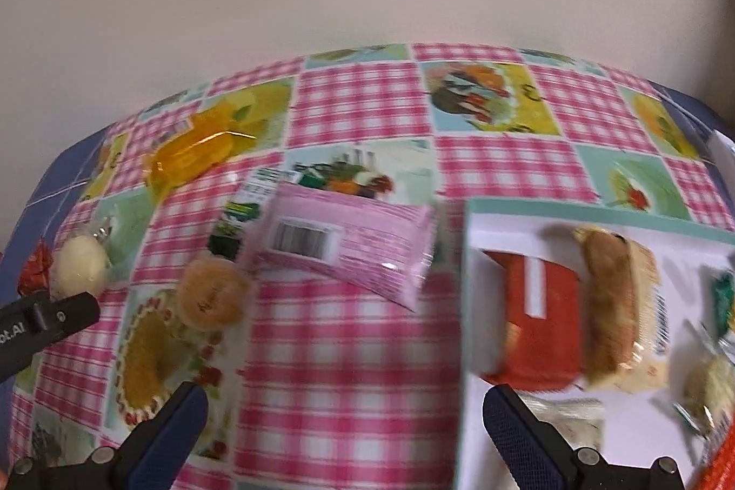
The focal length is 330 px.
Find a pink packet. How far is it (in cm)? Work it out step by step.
Location: (371, 244)
Edges: (264, 218), (431, 261)
Span in pixels = sqrt((431 - 264)^2 + (261 - 218)^2) = 172 px
Real span ≈ 9.8 cm
Distance from the camera = focal length * real span / span in pixels = 330 * 9.8 / 172 = 18.8 cm
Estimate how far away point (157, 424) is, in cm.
7.6
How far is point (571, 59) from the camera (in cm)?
26.1
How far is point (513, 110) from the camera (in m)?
0.24
